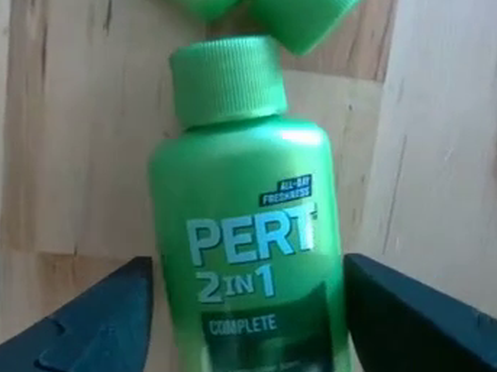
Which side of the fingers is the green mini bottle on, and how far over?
left: 0.5 centimetres
